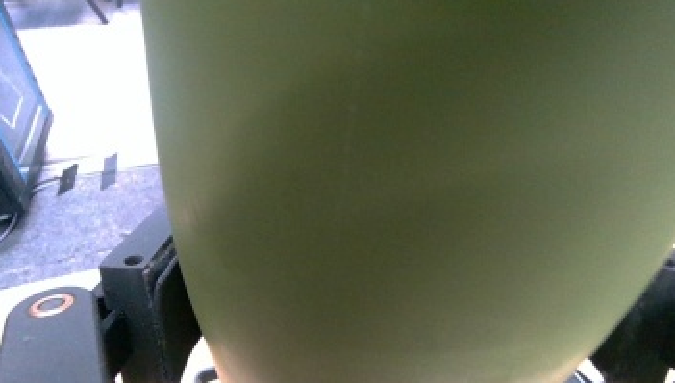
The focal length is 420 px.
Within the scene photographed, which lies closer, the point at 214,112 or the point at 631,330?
the point at 214,112

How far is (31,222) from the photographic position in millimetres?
1301

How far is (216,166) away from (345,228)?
0.058 feet

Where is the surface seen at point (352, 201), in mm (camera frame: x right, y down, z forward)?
(2, 1, 47)

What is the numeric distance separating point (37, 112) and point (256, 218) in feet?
6.497

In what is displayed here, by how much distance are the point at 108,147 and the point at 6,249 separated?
22.63 inches

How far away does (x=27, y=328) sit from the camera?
0.062 metres

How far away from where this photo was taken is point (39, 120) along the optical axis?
1.620m

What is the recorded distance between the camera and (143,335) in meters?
0.074

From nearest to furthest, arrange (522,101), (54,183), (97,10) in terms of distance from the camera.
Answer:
(522,101)
(54,183)
(97,10)

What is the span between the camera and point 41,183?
1.454 m

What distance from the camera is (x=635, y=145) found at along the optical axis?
0.044 metres

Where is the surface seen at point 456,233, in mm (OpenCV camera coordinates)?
(14, 5, 48)

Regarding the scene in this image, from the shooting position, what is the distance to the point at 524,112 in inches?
1.62

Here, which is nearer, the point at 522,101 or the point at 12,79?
the point at 522,101

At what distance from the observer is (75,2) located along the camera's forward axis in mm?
2714

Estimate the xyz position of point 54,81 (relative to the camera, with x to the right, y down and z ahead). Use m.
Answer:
(-1.424, -0.552, 2.077)

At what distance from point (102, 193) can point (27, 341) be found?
1.575 meters

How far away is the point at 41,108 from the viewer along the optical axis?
166.4cm

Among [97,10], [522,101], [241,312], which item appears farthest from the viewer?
[97,10]

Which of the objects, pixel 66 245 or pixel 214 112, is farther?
pixel 66 245

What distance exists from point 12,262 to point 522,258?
149.0 centimetres

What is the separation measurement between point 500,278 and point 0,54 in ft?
6.184
